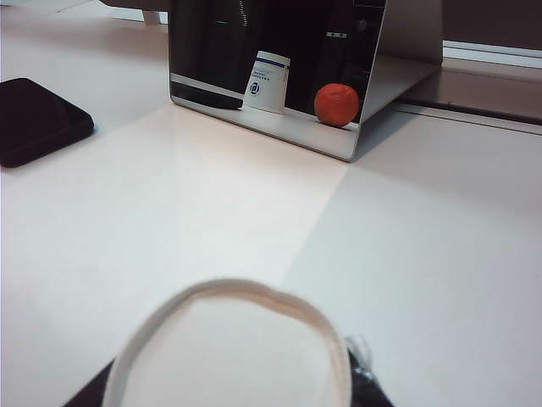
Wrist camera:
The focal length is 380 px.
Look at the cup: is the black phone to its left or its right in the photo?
Left

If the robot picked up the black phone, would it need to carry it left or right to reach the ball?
Right

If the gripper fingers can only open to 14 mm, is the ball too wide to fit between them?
Yes

